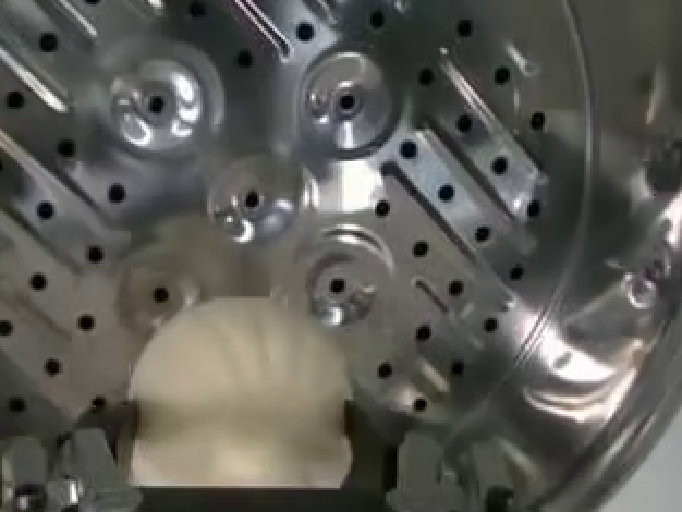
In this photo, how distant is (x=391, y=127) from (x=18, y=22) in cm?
13.6

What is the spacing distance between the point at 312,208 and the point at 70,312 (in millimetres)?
97

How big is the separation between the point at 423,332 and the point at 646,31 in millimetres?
129

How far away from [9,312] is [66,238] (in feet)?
0.112

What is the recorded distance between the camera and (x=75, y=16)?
22.5 centimetres

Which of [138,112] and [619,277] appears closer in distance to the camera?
[138,112]

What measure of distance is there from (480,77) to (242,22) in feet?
0.301

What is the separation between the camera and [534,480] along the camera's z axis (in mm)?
277

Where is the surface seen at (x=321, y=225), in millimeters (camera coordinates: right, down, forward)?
(-9, -11, 270)

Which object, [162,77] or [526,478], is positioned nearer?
[162,77]

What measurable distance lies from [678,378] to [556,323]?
0.157ft

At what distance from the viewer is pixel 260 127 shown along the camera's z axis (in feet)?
0.838

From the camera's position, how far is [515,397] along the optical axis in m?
0.292

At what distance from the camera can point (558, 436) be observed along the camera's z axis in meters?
0.275

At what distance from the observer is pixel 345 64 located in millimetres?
259

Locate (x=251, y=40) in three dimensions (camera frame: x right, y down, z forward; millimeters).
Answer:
(-32, -75, 246)

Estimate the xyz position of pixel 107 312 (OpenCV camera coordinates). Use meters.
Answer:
(-0.087, 0.021, 0.256)

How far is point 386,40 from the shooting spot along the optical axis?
0.863 ft

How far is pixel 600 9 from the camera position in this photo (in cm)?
26.6

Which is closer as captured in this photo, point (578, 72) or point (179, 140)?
point (179, 140)

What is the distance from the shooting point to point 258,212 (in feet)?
0.859
